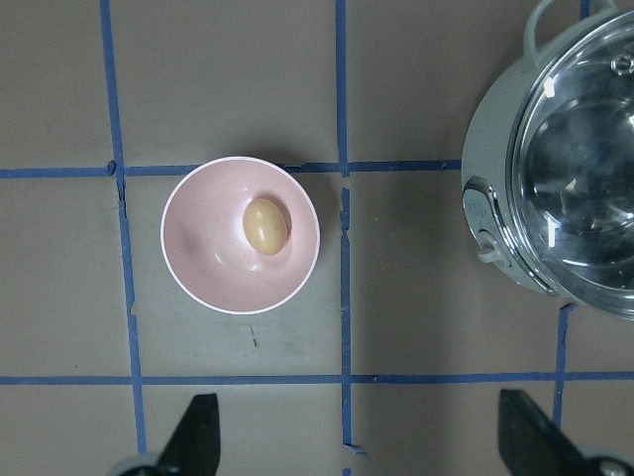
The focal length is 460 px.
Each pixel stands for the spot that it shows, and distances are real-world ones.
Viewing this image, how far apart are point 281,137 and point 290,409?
305 mm

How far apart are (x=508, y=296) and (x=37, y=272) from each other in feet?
1.71

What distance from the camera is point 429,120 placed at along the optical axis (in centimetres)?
47.3

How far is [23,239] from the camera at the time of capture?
50.3 cm

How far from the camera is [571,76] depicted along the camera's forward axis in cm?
35.5

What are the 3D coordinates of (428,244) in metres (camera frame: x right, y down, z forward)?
(0.115, 0.008, 0.493)

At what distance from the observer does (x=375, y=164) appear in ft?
1.58

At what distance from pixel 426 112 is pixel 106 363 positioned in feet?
1.48

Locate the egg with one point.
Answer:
(265, 225)

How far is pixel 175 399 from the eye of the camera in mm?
528

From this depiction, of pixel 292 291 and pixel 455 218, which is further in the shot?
pixel 455 218

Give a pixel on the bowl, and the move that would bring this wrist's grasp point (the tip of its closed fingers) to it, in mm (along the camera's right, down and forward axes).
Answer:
(208,258), offset (-131, -36, 324)

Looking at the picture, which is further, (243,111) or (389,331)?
(389,331)

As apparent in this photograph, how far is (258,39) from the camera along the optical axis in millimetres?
465

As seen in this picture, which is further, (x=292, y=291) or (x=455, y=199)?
(x=455, y=199)

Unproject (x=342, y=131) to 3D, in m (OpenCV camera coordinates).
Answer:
(0.022, -0.110, 0.477)

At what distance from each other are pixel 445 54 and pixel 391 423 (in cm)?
40.6

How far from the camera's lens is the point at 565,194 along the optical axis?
420 mm

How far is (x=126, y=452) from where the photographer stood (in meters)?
0.54

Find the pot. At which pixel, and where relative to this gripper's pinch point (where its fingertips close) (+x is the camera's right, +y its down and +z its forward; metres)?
(485, 198), offset (0.126, -0.091, 0.224)
